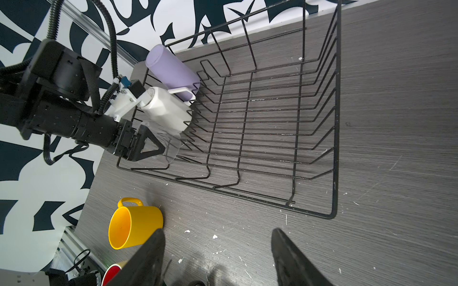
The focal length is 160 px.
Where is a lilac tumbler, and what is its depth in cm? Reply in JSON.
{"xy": [175, 75], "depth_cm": 38.7}
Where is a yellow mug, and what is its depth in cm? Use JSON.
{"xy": [136, 222], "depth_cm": 34.2}
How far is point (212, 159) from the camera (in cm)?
39.5
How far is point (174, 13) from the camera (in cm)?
50.8
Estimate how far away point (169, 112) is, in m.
0.367
